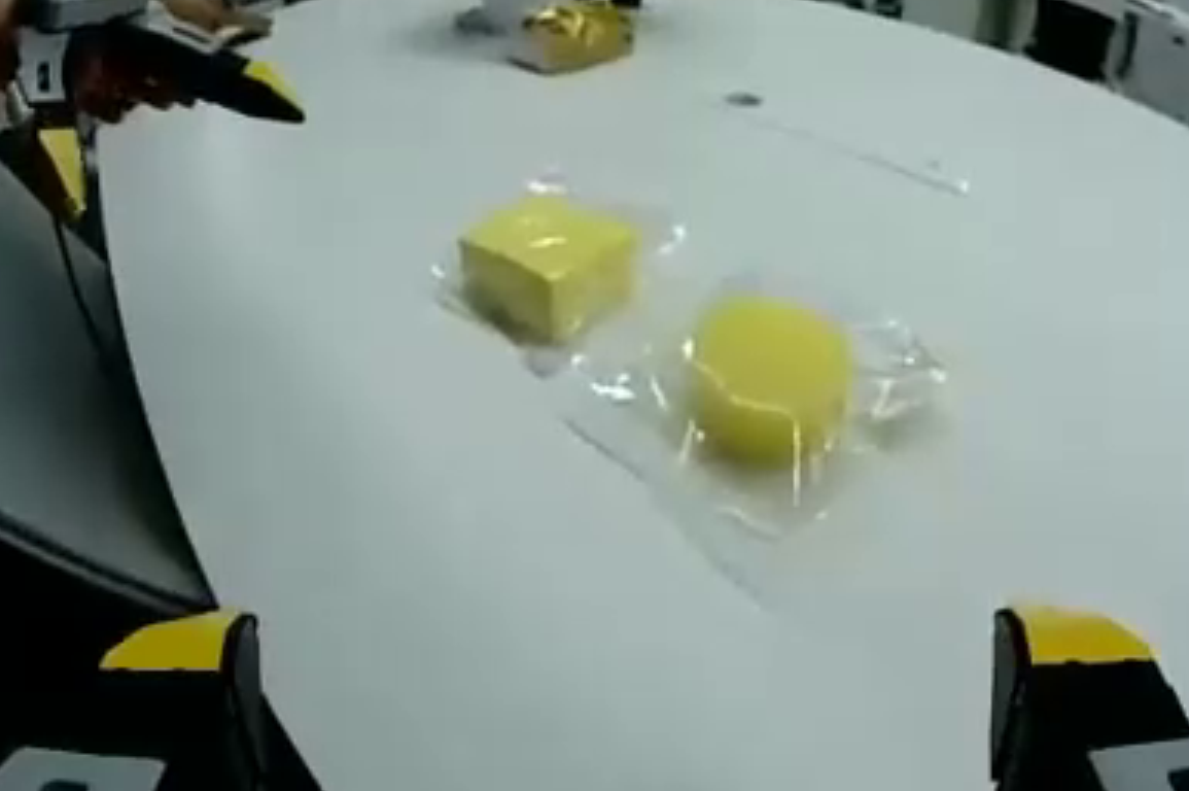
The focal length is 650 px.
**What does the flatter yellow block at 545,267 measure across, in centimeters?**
roughly 9.9 cm

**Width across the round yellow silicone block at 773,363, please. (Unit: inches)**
2.7 in wide.

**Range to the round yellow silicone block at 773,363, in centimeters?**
Estimated at 28.0 cm.

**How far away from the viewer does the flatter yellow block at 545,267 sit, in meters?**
It's 0.341 m away.

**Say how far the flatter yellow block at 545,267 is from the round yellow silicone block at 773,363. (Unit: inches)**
About 5.2 in, straight-line.

